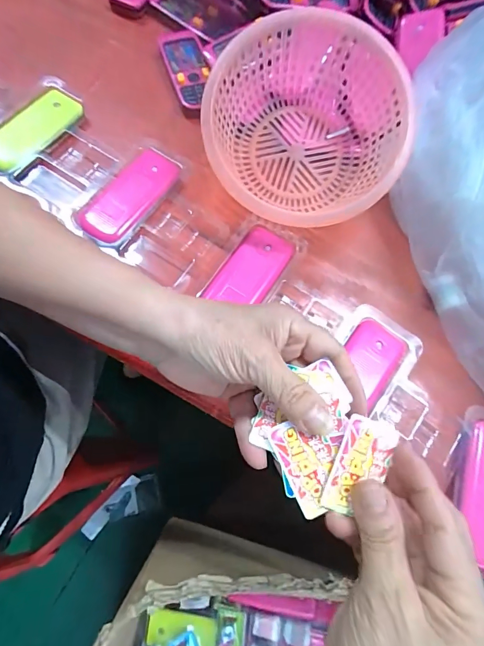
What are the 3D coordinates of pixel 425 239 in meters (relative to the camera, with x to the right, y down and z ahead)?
(0.160, -0.072, 0.323)

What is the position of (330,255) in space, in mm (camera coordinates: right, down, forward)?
(80, -60, 332)

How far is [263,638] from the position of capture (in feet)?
1.35

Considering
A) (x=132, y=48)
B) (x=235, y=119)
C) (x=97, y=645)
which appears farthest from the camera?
(x=132, y=48)

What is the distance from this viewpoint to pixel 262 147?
36.1 centimetres

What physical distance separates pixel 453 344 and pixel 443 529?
190 mm

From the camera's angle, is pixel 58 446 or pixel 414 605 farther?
pixel 58 446

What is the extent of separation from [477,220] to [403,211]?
6.8cm

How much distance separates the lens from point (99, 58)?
394mm

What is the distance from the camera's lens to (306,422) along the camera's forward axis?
201 mm

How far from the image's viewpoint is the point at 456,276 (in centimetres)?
30.8

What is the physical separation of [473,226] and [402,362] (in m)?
0.12

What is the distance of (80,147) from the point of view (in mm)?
352

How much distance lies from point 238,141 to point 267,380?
258mm

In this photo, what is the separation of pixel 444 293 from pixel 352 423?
0.606ft

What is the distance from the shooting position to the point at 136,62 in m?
0.39

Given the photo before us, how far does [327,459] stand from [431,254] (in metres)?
0.21

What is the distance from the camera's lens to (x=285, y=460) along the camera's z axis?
20.6 centimetres

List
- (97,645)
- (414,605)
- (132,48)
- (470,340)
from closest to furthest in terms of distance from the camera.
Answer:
(414,605)
(97,645)
(470,340)
(132,48)

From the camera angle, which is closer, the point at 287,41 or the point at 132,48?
the point at 287,41

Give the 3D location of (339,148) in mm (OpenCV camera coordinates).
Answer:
(94, -170, 360)

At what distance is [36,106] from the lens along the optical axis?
361mm

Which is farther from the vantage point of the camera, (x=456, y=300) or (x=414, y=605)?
(x=456, y=300)
